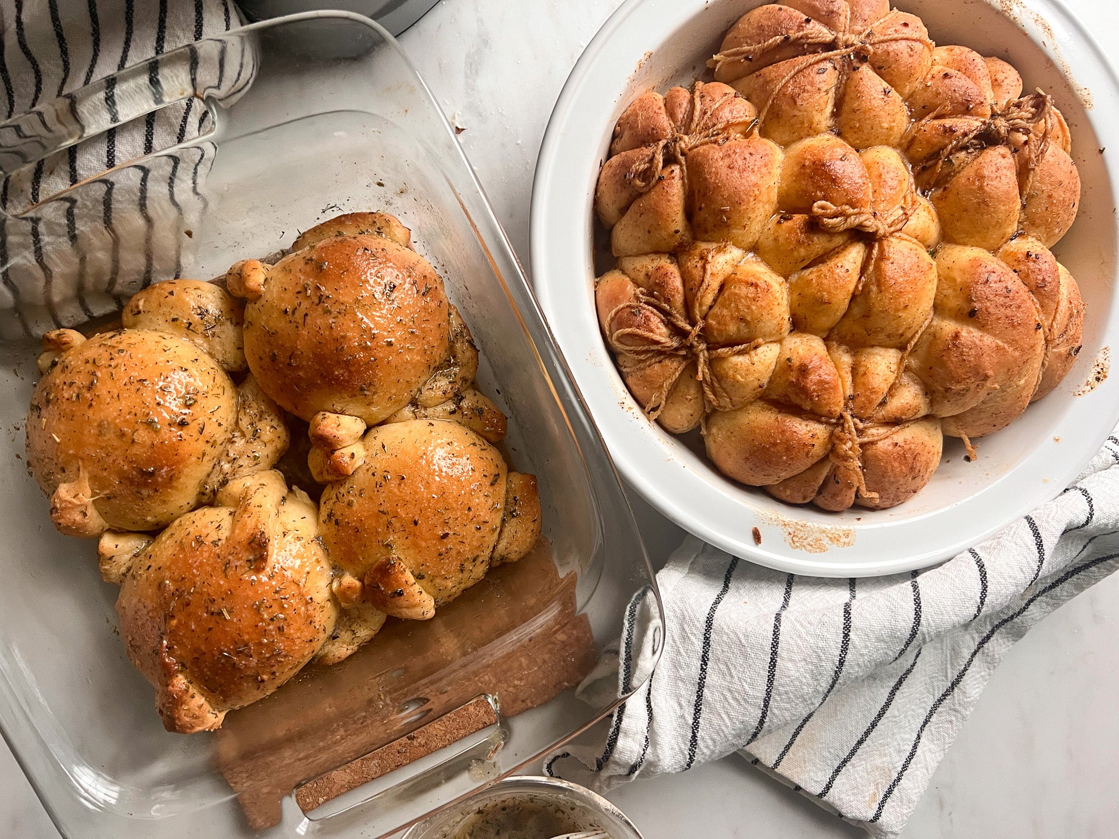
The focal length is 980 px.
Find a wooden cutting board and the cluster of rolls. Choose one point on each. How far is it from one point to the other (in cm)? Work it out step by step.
Wooden cutting board: pixel (410, 690), depth ≈ 43.2 cm
Cluster of rolls: pixel (228, 450), depth ≈ 41.2 cm
Gap in the image plane ≈ 13.0 cm
Depth gap = 43.2 − 41.2 = 2.0 cm
Distance = √(gap in the image plane² + depth gap²) = √(13.0² + 2.0²) = 13.2 cm
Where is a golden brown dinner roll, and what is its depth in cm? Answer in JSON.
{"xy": [358, 338], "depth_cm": 39.2}
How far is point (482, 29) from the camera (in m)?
0.529
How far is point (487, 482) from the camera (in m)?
0.407
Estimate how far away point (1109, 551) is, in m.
0.525
